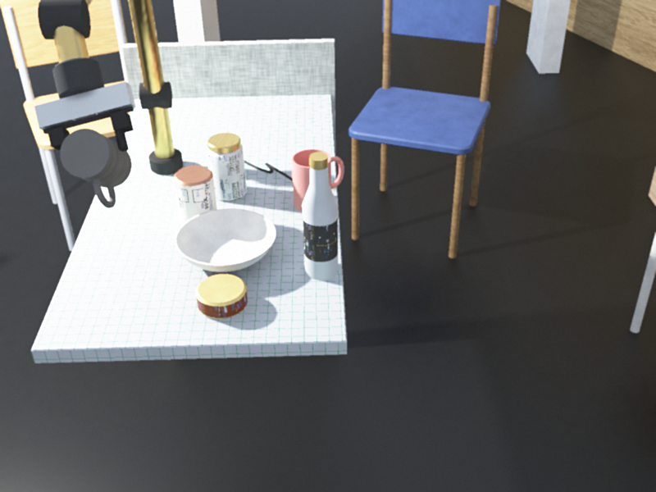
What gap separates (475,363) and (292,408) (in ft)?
1.943

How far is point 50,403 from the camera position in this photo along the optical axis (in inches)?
93.21

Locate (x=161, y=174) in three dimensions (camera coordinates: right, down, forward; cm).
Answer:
(-35.7, -15.4, 170.5)

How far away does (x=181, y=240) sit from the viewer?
144.9 cm

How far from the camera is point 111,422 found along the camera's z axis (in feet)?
7.543

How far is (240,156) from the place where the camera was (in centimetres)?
157.5

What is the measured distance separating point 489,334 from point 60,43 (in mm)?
1817

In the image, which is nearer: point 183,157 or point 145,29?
point 145,29

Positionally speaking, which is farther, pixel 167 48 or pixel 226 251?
pixel 167 48

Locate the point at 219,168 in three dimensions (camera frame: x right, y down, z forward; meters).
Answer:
(-0.215, -0.153, 1.569)

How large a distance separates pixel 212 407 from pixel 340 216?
1.104 metres

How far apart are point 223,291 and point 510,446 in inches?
47.80

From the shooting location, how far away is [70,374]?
2.466m

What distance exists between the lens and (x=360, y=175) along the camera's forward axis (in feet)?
11.308

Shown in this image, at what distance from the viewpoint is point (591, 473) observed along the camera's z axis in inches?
83.52

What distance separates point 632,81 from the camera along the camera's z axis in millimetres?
4206

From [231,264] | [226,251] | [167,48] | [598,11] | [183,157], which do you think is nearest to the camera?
[231,264]

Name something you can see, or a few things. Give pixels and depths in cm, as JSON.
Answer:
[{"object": "mug", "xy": [96, 161], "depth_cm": 106.7}, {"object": "bottle", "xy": [320, 222], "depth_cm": 132.6}]
